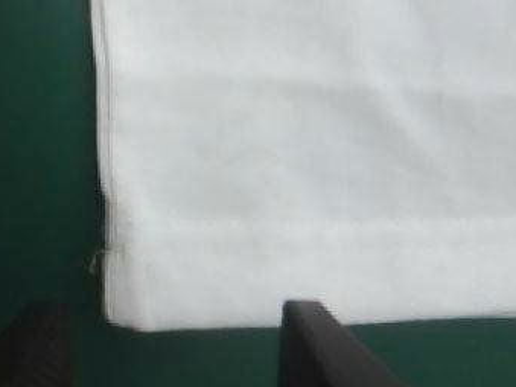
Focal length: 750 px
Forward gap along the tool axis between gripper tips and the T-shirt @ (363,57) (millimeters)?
Around 76 millimeters forward.
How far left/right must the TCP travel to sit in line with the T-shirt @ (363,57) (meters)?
0.044 meters to the right to line up with the T-shirt @ (363,57).
